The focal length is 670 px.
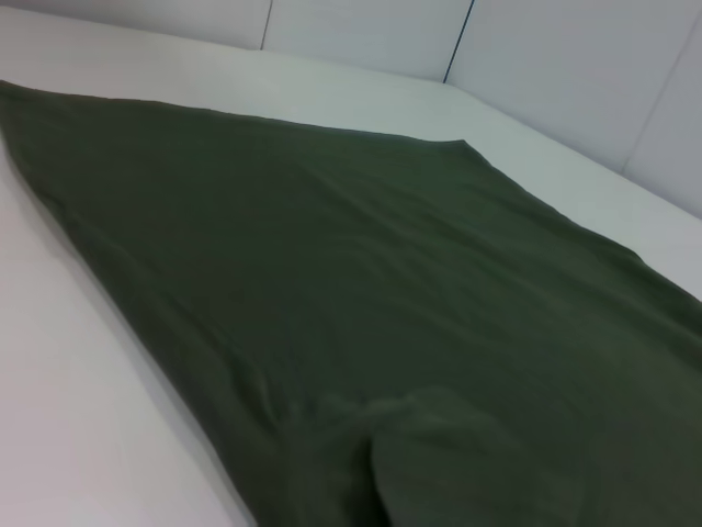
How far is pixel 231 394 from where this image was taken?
296 mm

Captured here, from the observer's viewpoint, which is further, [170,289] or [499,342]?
[499,342]

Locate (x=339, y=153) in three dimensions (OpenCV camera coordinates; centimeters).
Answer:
(-0.4, -11.5, 66.6)

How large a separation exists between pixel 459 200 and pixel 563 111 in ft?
1.64

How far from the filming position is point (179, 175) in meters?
0.50

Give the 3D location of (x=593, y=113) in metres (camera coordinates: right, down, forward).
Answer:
(0.375, -0.232, 1.011)

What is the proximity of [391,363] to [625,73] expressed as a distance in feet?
2.61

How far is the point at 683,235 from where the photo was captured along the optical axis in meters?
0.79

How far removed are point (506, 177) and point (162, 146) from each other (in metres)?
0.40

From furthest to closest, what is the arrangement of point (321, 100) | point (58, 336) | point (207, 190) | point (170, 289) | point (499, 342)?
point (321, 100) → point (207, 190) → point (499, 342) → point (170, 289) → point (58, 336)

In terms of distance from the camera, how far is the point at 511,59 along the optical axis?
3.674 ft

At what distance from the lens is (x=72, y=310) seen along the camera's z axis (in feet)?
1.05

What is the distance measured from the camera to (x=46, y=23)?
770 mm

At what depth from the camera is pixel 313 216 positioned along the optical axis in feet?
1.65

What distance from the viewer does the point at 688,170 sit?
907 mm

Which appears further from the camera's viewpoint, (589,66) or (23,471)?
(589,66)

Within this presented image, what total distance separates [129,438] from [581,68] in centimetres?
95.5

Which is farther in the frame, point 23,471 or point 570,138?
point 570,138

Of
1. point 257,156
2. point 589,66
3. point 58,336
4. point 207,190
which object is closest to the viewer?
point 58,336

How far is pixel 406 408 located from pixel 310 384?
4.7cm

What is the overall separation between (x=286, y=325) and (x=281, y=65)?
66.2cm

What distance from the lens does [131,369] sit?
29.6cm

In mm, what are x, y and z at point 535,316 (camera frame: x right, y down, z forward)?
(132, 34, 463)
